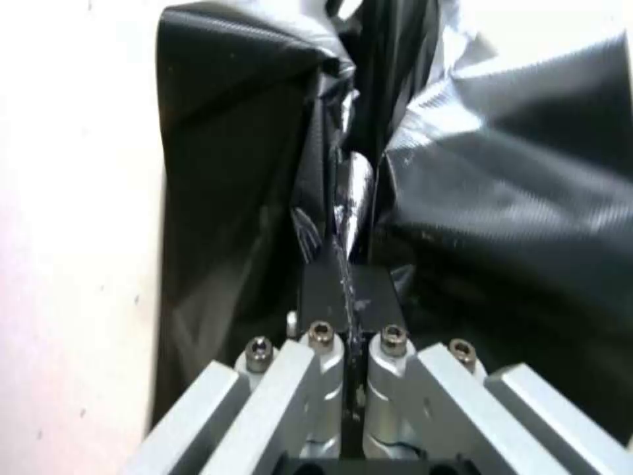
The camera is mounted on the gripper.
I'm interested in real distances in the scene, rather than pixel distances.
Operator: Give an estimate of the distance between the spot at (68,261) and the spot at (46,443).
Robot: Roughly 13.1 cm.
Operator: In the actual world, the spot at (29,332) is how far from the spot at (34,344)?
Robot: Roughly 1.0 cm.
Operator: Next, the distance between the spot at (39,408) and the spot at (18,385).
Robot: Roughly 2.6 cm.
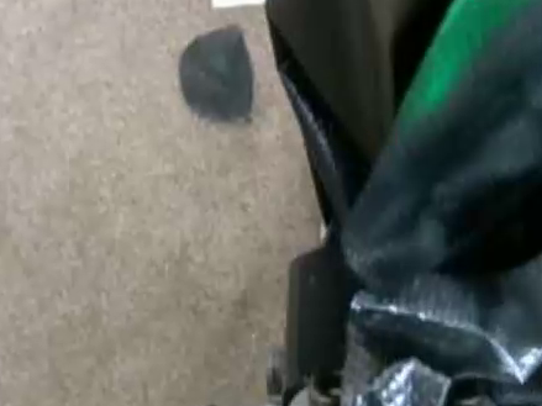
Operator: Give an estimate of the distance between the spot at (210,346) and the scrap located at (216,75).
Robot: Roughly 14.8 cm.
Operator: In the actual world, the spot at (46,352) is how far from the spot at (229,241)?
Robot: Roughly 11.7 cm.
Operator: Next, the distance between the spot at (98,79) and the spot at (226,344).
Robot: Roughly 16.4 cm.
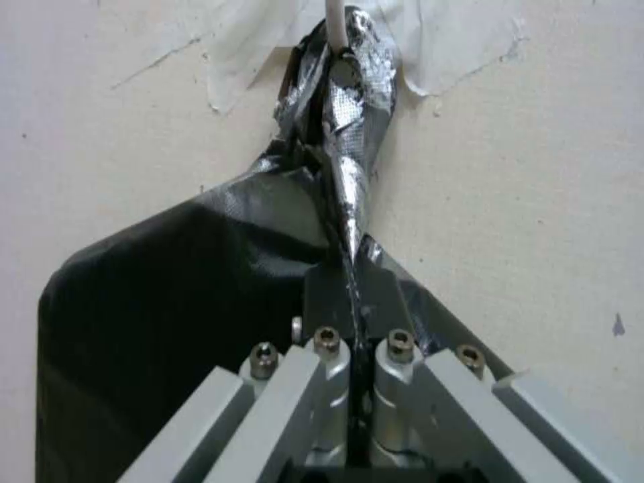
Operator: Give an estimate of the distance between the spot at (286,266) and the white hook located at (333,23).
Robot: Roughly 7.2 cm.
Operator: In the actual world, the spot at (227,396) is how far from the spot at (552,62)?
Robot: Roughly 16.2 cm.
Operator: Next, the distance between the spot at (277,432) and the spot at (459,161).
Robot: Roughly 12.6 cm.
